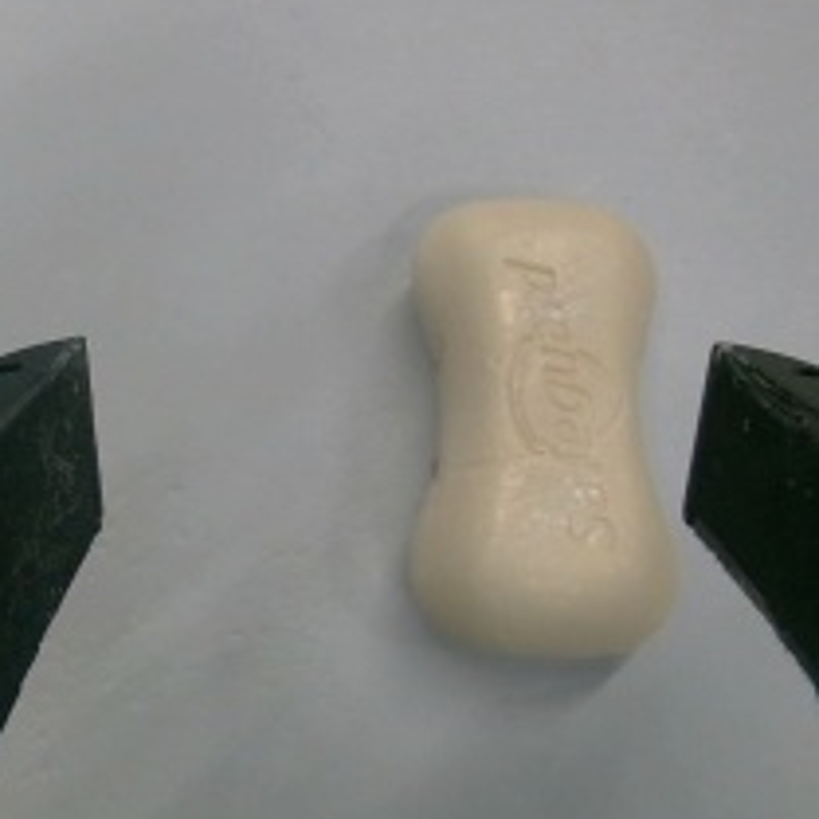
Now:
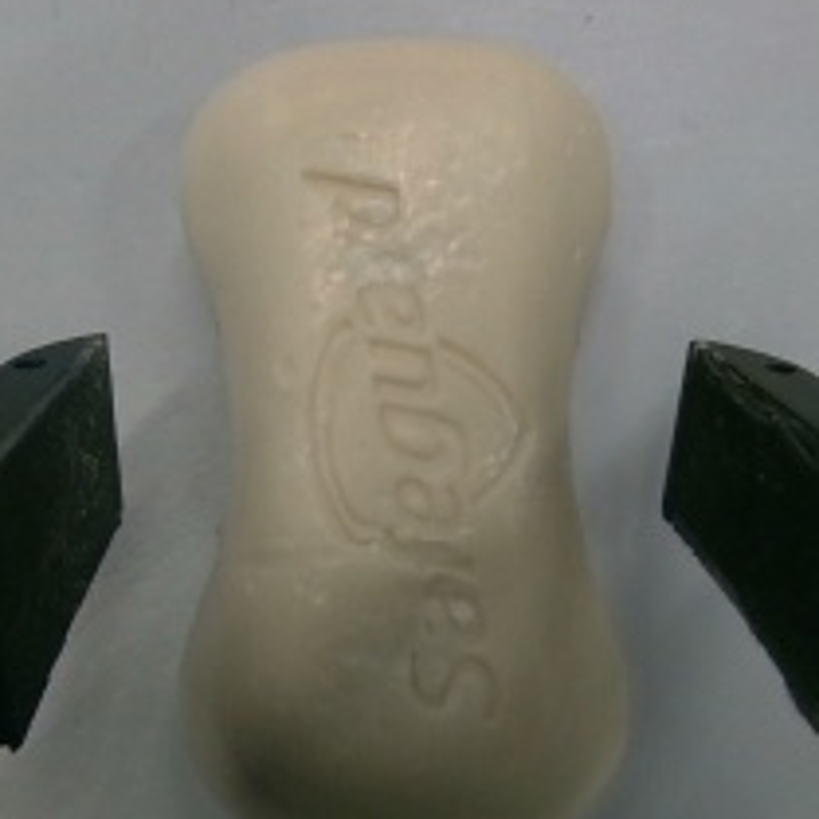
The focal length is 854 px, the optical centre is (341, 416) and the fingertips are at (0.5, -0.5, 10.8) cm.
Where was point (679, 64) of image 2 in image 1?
[682, 225]
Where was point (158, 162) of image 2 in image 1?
[375, 262]
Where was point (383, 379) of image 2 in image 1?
[549, 368]
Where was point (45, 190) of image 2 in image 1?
[299, 275]
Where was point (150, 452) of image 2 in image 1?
[364, 437]
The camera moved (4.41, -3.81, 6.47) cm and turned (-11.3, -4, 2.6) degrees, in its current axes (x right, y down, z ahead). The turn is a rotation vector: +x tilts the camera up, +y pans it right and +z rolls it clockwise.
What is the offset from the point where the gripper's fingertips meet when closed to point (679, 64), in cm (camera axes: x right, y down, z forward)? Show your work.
In image 1: (682, 225)
Lens distortion: small
Corrected for the turn = (682, 225) rotated by (11.3, 4, -2.6) degrees = (767, 9)
Disparity in x = 767 - 679 = 88 px
Pixels from centre = 767 - 341 = 426 px
Depth = (focal length · move right - pixels from centre · move ahead) / disparity = (854 · 4.41 - 426 · 6.47) / 88 = (3766.14 - 2756.22) / 88 = 1009.92 / 88 = 11.5 cm
Right of the camera = (x - centre x) · depth / focal length = (679 - 341) · 11.5 / 854 = 4.6 cm
Down from the camera = (y - centre y) · depth / focal length = (64 - 416) · 11.5 / 854 = -4.7 cm
Offset = (right, down, depth) - fingertips = (4.6, -4.7, 11.5) - (0.5, -0.5, 10.8) = (4.1, -4.2, 0.7) cm
Between the fingers? no
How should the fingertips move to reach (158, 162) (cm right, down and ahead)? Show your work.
In image 1: (375, 262)
Lens distortion: small
Corrected for the turn = (375, 262) rotated by (11.3, 4, -2.6) degrees = (427, 75)
Disparity in x = 427 - 158 = 269 px
Pixels from centre = 427 - 341 = 86 px
Depth = (focal length · move right - pixels from centre · move ahead) / disparity = (854 · 4.41 - 86 · 6.47) / 269 = (3766.14 - 556.42) / 269 = 3209.72 / 269 = 11.9 cm
Right of the camera = (x - centre x) · depth / focal length = (158 - 341) · 11.9 / 854 = -2.6 cm
Down from the camera = (y - centre y) · depth / focal length = (162 - 416) · 11.9 / 854 = -3.5 cm
Offset = (right, down, depth) - fingertips = (-2.6, -3.5, 11.9) - (0.5, -0.5, 10.8) = (-3.1, -3.0, 1.1) cm
Between the fingers? no
